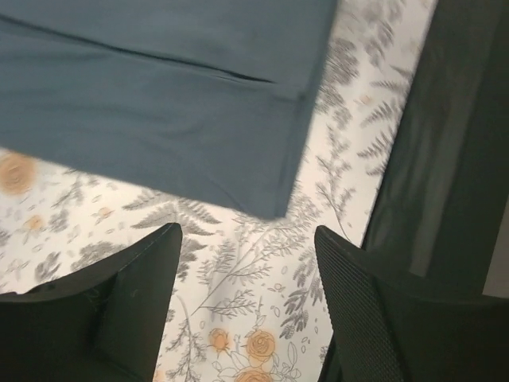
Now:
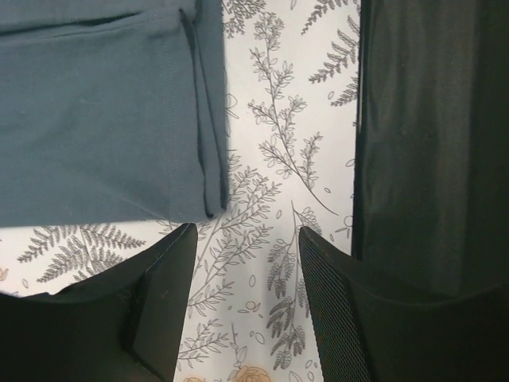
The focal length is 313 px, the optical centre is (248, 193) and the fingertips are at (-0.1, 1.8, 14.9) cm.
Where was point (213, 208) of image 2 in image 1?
[279, 213]
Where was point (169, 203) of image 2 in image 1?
[250, 201]
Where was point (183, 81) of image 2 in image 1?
[284, 129]
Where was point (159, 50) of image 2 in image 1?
[276, 107]
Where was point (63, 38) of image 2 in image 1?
[217, 78]
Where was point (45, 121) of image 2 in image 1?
[184, 122]
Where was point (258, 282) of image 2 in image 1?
[287, 271]
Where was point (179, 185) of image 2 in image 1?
[260, 192]
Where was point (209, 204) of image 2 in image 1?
[277, 209]
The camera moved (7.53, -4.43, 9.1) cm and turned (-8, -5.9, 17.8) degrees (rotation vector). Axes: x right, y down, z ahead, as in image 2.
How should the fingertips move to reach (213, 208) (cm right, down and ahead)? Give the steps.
Match in image 1: (279, 213)
Lens distortion: small
With the camera's turn undone = (279, 213) rotated by (8, 5.9, -17.8) degrees = (310, 154)
Disparity in x = 310 - 213 = 97 px
Pixels from centre = 310 - 248 = 62 px
Depth = (focal length · move right - pixels from centre · move ahead) / disparity = (313 · 7.53 - 62 · 9.1) / 97 = (2356.89 - 564.2) / 97 = 1792.69 / 97 = 18.5 cm
Right of the camera = (x - centre x) · depth / focal length = (213 - 248) · 18.5 / 313 = -2.1 cm
Down from the camera = (y - centre y) · depth / focal length = (208 - 193) · 18.5 / 313 = 0.9 cm
Offset = (right, down, depth) - fingertips = (-2.1, 0.9, 18.5) - (-0.1, 1.8, 14.9) = (-2.0, -0.9, 3.6) cm
Between the fingers? no
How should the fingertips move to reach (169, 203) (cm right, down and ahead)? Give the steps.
Match in image 1: (250, 201)
Lens distortion: small
With the camera's turn undone = (250, 201) rotated by (8, 5.9, -17.8) degrees = (278, 152)
Disparity in x = 278 - 169 = 109 px
Pixels from centre = 278 - 248 = 30 px
Depth = (focal length · move right - pixels from centre · move ahead) / disparity = (313 · 7.53 - 30 · 9.1) / 109 = (2356.89 - 273) / 109 = 2083.89 / 109 = 19.1 cm
Right of the camera = (x - centre x) · depth / focal length = (169 - 248) · 19.1 / 313 = -4.8 cm
Down from the camera = (y - centre y) · depth / focal length = (203 - 193) · 19.1 / 313 = 0.6 cm
Offset = (right, down, depth) - fingertips = (-4.8, 0.6, 19.1) - (-0.1, 1.8, 14.9) = (-4.7, -1.2, 4.2) cm
Between the fingers? no
